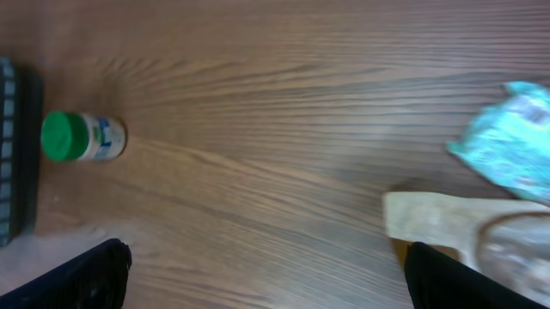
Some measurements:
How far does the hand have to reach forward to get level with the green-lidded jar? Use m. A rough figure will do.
0.27 metres
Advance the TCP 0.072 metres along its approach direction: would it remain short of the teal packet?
yes
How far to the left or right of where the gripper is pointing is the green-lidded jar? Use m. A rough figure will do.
0.25 metres left
